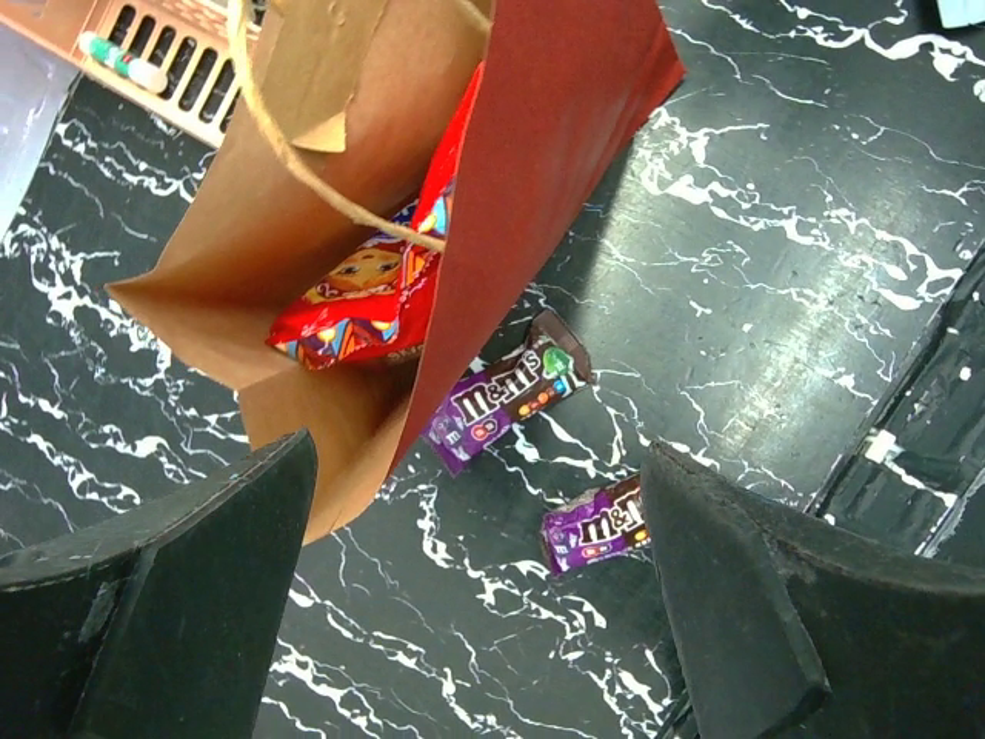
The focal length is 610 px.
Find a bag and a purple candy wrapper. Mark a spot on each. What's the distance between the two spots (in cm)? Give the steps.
Bag: at (576, 76), depth ≈ 26.1 cm
Purple candy wrapper: at (593, 530), depth ≈ 42.0 cm
Difference in the image plane ≈ 24.1 cm
Depth difference = 42.0 − 26.1 = 15.9 cm
Total distance = √(difference in the image plane² + depth difference²) = √(24.1² + 15.9²) = 28.9 cm
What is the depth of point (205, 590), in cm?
9.2
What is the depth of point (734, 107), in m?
0.421
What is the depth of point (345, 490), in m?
0.245
